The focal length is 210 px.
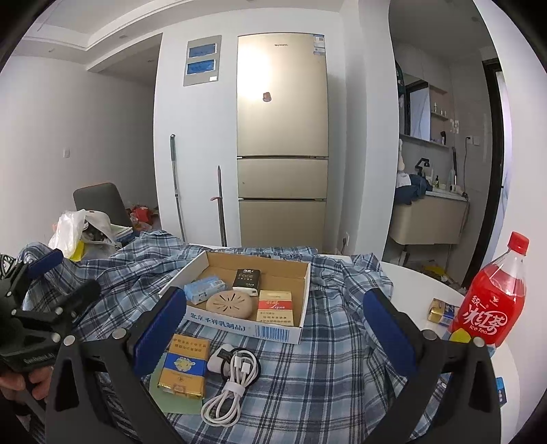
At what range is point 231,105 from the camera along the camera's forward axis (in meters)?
1.483

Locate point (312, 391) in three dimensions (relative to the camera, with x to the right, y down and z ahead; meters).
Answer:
(0.049, 0.201, 0.198)

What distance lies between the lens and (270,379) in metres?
0.217

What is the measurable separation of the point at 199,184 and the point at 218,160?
0.887ft

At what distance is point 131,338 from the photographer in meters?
0.060

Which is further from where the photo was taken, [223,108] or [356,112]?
[223,108]

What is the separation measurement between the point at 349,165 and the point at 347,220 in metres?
0.436

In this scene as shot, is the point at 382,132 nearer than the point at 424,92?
Yes

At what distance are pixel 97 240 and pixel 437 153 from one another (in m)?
2.413

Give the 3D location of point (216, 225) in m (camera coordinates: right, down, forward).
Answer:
(-0.511, -0.025, 1.856)

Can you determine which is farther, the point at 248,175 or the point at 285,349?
the point at 248,175

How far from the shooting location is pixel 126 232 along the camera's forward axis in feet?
1.898

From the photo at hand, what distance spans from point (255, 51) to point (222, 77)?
0.622 metres

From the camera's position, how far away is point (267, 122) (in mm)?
1069

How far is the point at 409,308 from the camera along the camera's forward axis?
0.326m

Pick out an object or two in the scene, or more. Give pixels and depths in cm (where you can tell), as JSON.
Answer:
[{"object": "coiled white cable", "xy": [236, 372]}, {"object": "gold refrigerator", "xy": [282, 143], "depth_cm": 111.0}, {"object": "shallow cardboard box", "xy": [304, 283]}, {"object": "white round table", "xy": [427, 283], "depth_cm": 39.5}, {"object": "red iced tea bottle", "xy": [492, 297]}, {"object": "round tan disc", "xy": [231, 304], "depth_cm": 33.8}]

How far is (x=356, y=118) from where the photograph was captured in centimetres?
126.6

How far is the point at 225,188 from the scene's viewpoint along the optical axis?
5.685 ft
